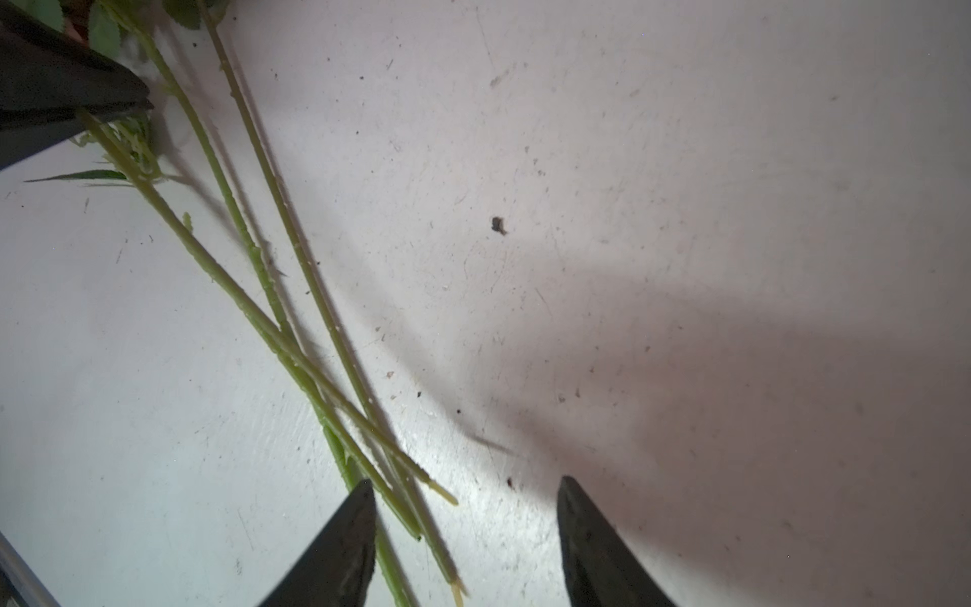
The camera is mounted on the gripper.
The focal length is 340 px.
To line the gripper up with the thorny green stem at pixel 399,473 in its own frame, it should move 1.2 in left and 1.5 in down.
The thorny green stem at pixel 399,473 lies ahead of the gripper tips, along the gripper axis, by 1.5 in.
